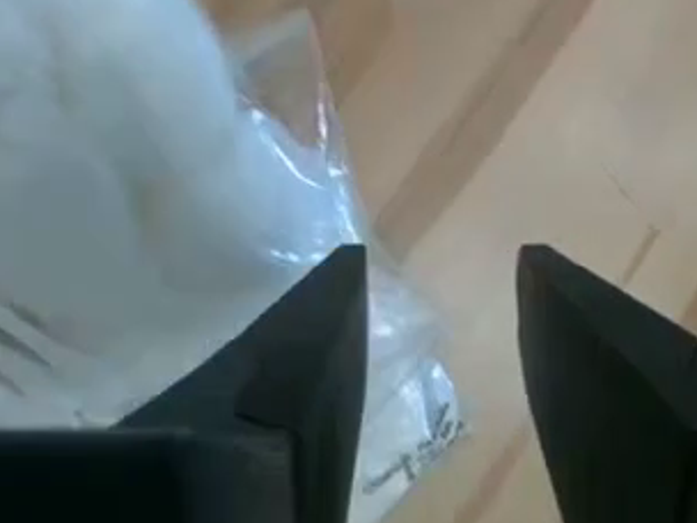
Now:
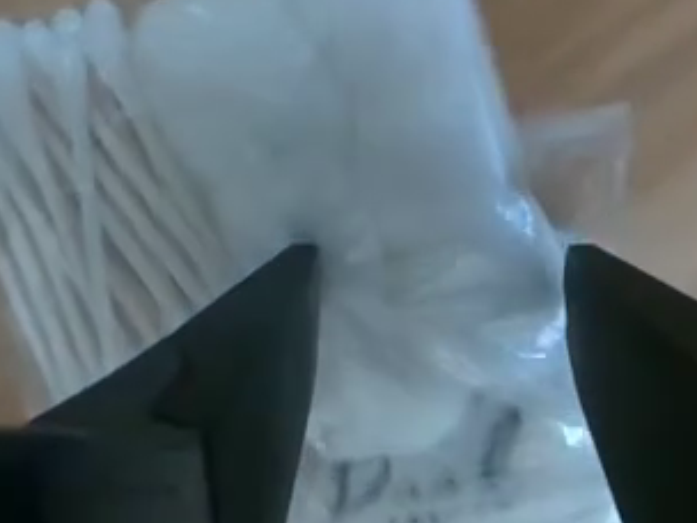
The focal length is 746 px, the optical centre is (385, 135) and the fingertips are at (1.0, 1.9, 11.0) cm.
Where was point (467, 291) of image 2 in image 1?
[223, 211]
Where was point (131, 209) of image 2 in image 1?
out of view
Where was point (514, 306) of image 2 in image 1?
[274, 217]
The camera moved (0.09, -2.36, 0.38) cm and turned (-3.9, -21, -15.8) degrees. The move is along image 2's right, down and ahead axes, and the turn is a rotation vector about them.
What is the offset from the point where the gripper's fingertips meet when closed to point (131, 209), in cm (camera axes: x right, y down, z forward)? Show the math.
Same point in image 1: out of view, so can't triangulate
Depth ≈ 11.0 cm
Right of the camera = (x - centre x) * depth / focal length = (131 - 385) * 11.0 / 746 = -3.7 cm
Down from the camera = (y - centre y) * depth / focal length = (209 - 135) * 11.0 / 746 = 1.1 cm
Offset = (right, down, depth) - fingertips = (-3.7, 1.1, 11.0) - (1.0, 1.9, 11.0) = (-4.7, -0.8, 0.0) cm
Between the fingers? maybe
